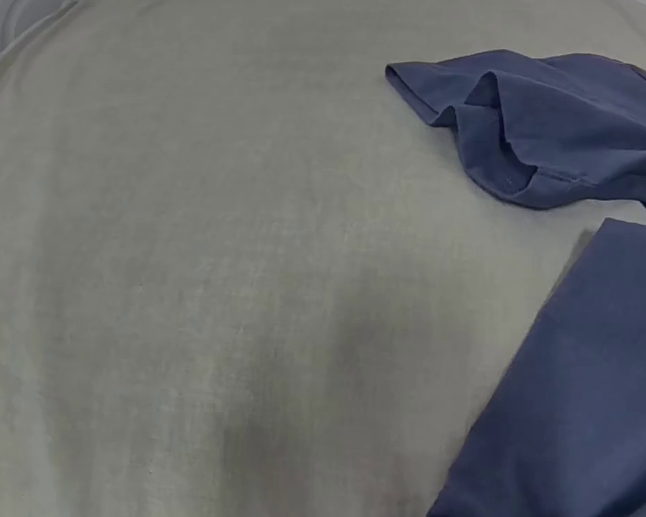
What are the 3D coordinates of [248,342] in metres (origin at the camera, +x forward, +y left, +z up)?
(0.136, 0.026, -0.028)

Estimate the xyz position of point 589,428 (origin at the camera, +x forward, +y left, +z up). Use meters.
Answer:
(0.100, -0.086, -0.053)

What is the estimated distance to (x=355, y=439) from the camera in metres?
0.112

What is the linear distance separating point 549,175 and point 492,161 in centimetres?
2.7

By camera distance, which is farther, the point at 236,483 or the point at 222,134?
the point at 222,134

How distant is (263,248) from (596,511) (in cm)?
15.4

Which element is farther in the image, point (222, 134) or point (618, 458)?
point (222, 134)

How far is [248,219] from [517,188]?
116 mm

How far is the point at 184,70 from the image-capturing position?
0.273 meters

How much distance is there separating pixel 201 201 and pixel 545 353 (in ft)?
0.513

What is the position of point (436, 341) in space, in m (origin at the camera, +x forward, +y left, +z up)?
(0.127, -0.038, -0.028)

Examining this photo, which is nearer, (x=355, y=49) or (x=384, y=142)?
(x=384, y=142)

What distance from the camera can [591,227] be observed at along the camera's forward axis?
0.495 ft

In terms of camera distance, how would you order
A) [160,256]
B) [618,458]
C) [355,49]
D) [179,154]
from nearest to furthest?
[618,458]
[160,256]
[179,154]
[355,49]

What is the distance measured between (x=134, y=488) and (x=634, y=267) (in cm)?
20.6

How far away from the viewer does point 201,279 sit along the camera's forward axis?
155 millimetres

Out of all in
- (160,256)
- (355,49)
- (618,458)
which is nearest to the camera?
(618,458)

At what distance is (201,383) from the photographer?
0.426ft

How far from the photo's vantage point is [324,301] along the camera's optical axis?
142 mm

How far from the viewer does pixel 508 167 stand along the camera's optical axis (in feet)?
0.558

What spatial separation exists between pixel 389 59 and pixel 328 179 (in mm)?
125

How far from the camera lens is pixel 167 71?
0.910ft

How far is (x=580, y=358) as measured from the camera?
11.5 cm
